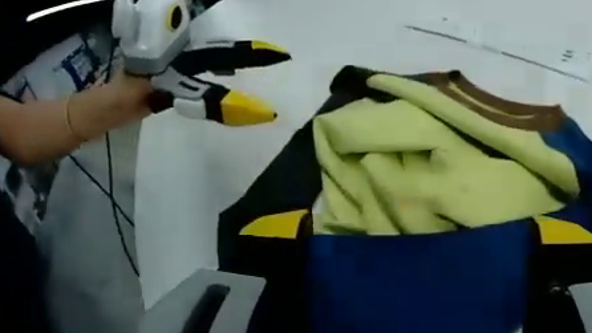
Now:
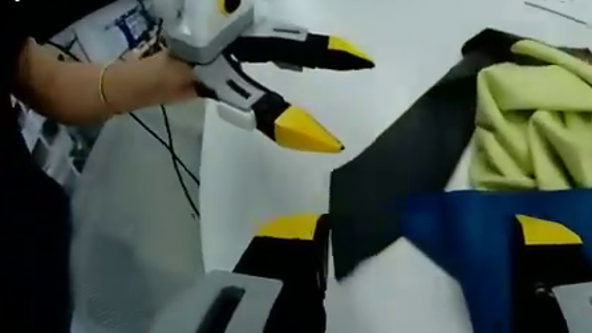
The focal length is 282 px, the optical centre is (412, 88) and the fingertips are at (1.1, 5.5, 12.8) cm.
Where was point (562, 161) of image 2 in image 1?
[388, 206]
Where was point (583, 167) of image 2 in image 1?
[404, 213]
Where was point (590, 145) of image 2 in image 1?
[418, 188]
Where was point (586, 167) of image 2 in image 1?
[407, 213]
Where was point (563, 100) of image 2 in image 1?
[395, 140]
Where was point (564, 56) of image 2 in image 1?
[415, 87]
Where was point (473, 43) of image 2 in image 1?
[337, 80]
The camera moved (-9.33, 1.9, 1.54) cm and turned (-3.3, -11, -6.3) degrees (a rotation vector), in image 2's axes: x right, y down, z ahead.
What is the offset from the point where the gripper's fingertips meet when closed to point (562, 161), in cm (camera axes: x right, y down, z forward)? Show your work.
Same point in image 1: (388, 206)
Lens distortion: too large to triangulate
Depth ≈ 17.6 cm
Right of the camera ≈ 10.6 cm
Down from the camera ≈ 5.2 cm
Offset = (right, down, depth) - fingertips = (10.6, 5.2, 17.6) - (1.1, 5.5, 12.8) = (9.5, -0.3, 4.8) cm
Between the fingers? no
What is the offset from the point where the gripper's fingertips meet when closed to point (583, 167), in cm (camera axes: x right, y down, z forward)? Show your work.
Same point in image 1: (404, 213)
Lens distortion: too large to triangulate
Depth ≈ 15.5 cm
Right of the camera ≈ 11.2 cm
Down from the camera ≈ 5.2 cm
Offset = (right, down, depth) - fingertips = (11.2, 5.2, 15.5) - (1.1, 5.5, 12.8) = (10.1, -0.3, 2.7) cm
Between the fingers? no
